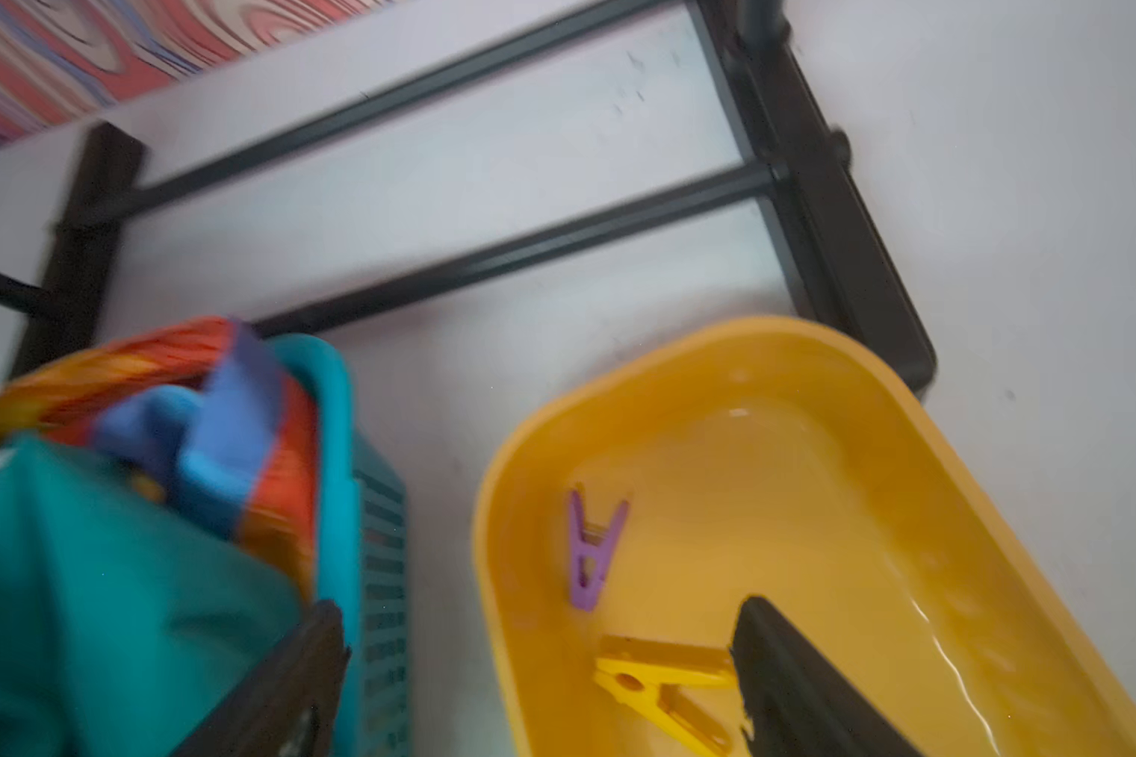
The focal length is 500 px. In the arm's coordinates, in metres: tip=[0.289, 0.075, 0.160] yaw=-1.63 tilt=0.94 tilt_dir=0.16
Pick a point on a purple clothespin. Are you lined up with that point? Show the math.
Purple clothespin: at (592, 555)
Spot straight below the gripper: (635, 611)
Offset right in the picture ≈ -0.018 m
Offset up in the picture ≈ 0.023 m
Picture right, in the arm's axes = (cos(yaw), sin(yaw)) = (cos(-1.63), sin(-1.63)) = (-0.059, -0.998)
Picture up, in the arm's axes = (-sin(yaw), cos(yaw)) = (0.998, -0.059)
Move = offset right * picture right + offset up * picture up = -0.018 * (-0.059, -0.998) + 0.023 * (0.998, -0.059) = (0.024, 0.017) m
Goal = tip + move = (0.289, 0.075) + (0.024, 0.017) = (0.313, 0.092) m
Length of the move = sqrt(0.024^2 + 0.017^2) = 0.029 m
Lined up (within 0.02 m)? 0.029 >= 0.02, so no
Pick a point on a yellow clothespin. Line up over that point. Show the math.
Yellow clothespin: at (668, 694)
Spot straight below the gripper: (635, 611)
Offset right in the picture ≈ 0.011 m
Offset up in the picture ≈ -0.028 m
Picture right, in the arm's axes = (cos(yaw), sin(yaw)) = (cos(-1.63), sin(-1.63)) = (-0.059, -0.998)
Picture up, in the arm's axes = (-sin(yaw), cos(yaw)) = (0.998, -0.059)
Move = offset right * picture right + offset up * picture up = 0.011 * (-0.059, -0.998) + (-0.028) * (0.998, -0.059) = (-0.029, -0.009) m
Goal = tip + move = (0.289, 0.075) + (-0.029, -0.009) = (0.260, 0.066) m
Length of the move = sqrt((-0.029)^2 + (-0.009)^2) = 0.030 m
Lined up before the move (within 0.02 m)? 0.030 >= 0.02, so no
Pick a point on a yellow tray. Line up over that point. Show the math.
Yellow tray: at (931, 483)
Spot straight below the gripper: (635, 611)
Offset right in the picture ≈ 0.111 m
Offset up in the picture ≈ 0.041 m
Picture right, in the arm's axes = (cos(yaw), sin(yaw)) = (cos(-1.63), sin(-1.63)) = (-0.059, -0.998)
Picture up, in the arm's axes = (-sin(yaw), cos(yaw)) = (0.998, -0.059)
Move = offset right * picture right + offset up * picture up = 0.111 * (-0.059, -0.998) + 0.041 * (0.998, -0.059) = (0.034, -0.113) m
Goal = tip + move = (0.289, 0.075) + (0.034, -0.113) = (0.323, -0.038) m
Length of the move = sqrt(0.034^2 + (-0.113)^2) = 0.118 m
Lined up before the move (within 0.02 m)? 0.118 >= 0.02, so no
